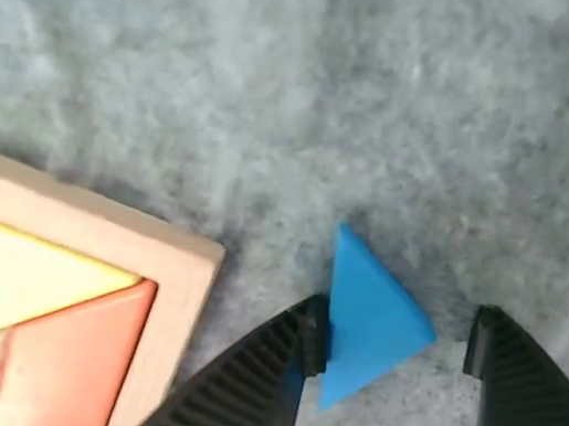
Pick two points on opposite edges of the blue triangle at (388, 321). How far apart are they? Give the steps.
Real span: about 2.3 cm
Endpoints: (329, 315), (432, 326)
Span in the image = sqrt((432 - 329)^2 + (326 - 315)^2) = 104 px
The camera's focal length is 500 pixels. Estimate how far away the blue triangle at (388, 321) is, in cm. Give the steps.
Distance = focal length * real span / span in the image = 500 * 2.3 / 104 = 11.1 cm
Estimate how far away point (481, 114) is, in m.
0.098
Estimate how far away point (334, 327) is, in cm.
11.1
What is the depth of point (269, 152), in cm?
10.3
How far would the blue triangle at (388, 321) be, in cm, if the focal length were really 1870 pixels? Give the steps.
Distance = focal length * real span / span in the image = 1870 * 2.3 / 104 = 41.4 cm
